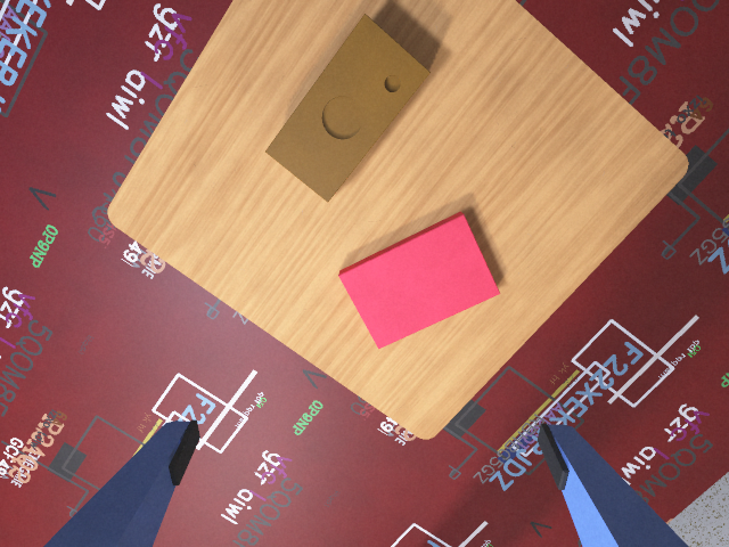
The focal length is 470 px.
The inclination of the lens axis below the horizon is 74°.
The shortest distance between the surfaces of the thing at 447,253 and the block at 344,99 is 6.6 cm.
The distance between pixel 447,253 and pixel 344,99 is 16.2 cm.
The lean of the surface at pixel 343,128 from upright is 90°.
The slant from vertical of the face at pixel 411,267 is 90°.
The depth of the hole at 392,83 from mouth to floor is 0.5 cm.
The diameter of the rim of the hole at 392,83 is 1.3 cm.
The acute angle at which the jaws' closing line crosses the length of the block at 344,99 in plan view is 51°.
